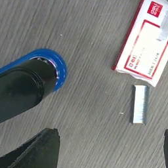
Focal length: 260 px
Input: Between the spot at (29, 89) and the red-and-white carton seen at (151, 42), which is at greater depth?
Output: I think the red-and-white carton seen at (151, 42).
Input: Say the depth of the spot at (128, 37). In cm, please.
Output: Its depth is about 20.9 cm.
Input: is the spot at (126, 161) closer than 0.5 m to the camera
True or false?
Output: True
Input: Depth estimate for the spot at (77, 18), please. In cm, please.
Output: It's roughly 21.6 cm from the lens.
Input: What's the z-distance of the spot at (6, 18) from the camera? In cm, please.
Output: Around 21.6 cm.
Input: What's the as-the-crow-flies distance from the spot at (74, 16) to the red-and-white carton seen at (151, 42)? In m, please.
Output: Roughly 0.066 m.
